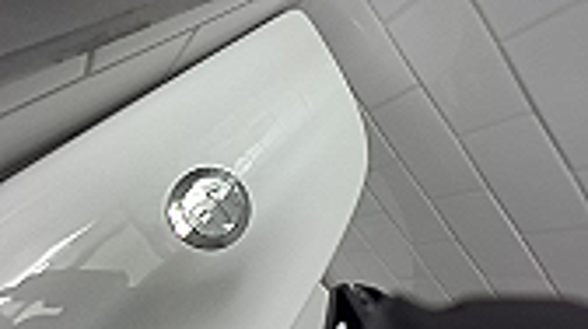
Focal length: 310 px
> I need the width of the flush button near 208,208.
5.9 centimeters.
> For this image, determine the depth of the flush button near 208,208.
22.1 centimeters.
